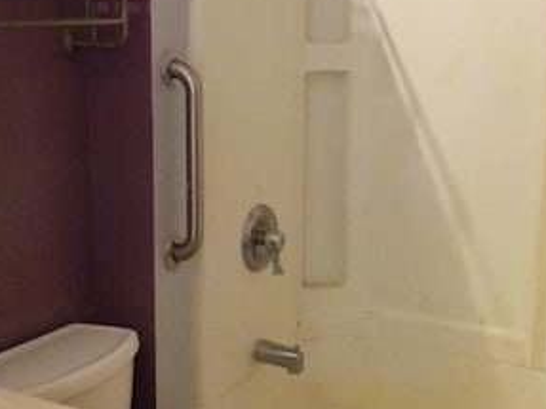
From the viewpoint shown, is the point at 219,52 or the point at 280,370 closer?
the point at 219,52

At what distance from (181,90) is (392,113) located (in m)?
0.68

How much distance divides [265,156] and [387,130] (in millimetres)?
361

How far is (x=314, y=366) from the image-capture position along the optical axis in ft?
7.83

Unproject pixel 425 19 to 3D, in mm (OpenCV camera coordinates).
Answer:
(371, -450, 2189)

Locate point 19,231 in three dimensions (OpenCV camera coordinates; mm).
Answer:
(-486, 51, 1722)

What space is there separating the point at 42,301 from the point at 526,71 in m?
1.20

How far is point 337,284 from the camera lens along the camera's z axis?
2393 millimetres

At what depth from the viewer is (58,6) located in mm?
1740

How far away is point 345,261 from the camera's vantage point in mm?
2386

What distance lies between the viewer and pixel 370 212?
2.34 metres

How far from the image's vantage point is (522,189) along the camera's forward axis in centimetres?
214

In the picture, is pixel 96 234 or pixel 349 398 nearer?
pixel 96 234

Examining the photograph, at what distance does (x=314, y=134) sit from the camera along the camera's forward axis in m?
2.30

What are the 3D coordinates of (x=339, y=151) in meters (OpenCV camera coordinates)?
(0.17, -0.14, 2.33)

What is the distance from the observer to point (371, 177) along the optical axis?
2.32m

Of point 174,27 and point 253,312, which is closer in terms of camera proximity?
point 174,27

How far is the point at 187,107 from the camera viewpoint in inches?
69.8

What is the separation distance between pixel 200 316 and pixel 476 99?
841 mm

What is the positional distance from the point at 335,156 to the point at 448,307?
18.8 inches

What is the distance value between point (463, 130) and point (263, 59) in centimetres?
53
